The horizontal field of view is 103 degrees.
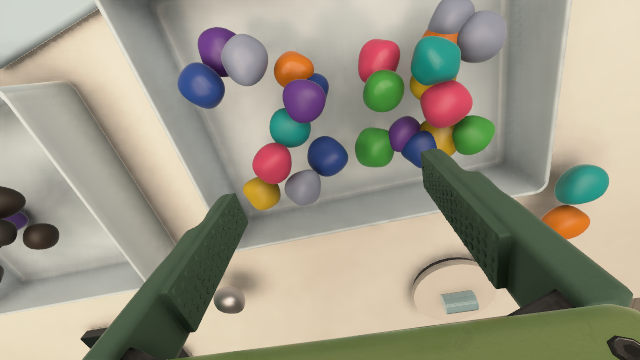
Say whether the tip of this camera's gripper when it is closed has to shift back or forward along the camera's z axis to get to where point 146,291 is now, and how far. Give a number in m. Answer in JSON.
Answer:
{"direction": "back", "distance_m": 0.058}

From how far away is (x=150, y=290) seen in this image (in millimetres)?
88

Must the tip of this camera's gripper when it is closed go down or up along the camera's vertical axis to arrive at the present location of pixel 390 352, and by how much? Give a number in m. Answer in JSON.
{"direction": "down", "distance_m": 0.021}

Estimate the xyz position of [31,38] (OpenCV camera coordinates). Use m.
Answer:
(-0.241, -0.118, 0.215)

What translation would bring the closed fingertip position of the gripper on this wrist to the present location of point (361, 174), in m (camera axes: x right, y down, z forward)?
(0.039, -0.011, 0.120)

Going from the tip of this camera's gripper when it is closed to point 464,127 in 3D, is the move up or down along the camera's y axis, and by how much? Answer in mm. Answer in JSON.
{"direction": "up", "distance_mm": 39}

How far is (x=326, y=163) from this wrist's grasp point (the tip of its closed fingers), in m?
0.043

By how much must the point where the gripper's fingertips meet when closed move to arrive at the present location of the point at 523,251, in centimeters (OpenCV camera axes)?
(4.9, 1.3, -7.9)

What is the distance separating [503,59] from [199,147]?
0.889ft

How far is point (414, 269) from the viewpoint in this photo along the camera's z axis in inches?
12.85

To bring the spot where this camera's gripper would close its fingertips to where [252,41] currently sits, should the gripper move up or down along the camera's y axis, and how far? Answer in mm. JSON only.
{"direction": "up", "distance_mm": 88}

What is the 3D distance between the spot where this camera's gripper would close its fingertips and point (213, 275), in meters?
0.071

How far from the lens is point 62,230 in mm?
312

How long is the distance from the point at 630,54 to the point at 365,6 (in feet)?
0.741

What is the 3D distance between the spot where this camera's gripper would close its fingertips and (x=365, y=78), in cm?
8.2

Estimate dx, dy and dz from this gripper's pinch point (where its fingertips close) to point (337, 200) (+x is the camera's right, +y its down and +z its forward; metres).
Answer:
(0.014, 0.016, 0.128)

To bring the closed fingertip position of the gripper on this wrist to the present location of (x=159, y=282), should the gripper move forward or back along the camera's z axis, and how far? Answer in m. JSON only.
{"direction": "back", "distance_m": 0.056}

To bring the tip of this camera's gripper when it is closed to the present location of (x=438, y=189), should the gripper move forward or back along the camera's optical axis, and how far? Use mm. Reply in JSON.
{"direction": "back", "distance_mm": 30}

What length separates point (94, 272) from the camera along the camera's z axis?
12.77 inches

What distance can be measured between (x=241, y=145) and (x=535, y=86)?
0.818 ft
